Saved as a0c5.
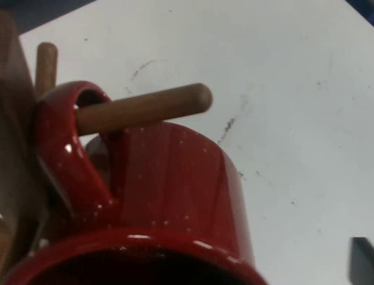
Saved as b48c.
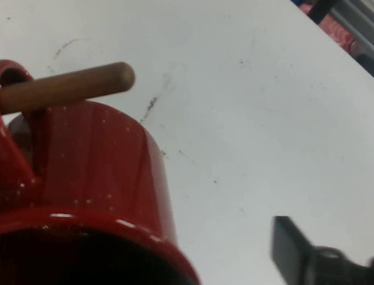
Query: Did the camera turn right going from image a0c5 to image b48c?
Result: yes
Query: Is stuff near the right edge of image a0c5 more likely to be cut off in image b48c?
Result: no
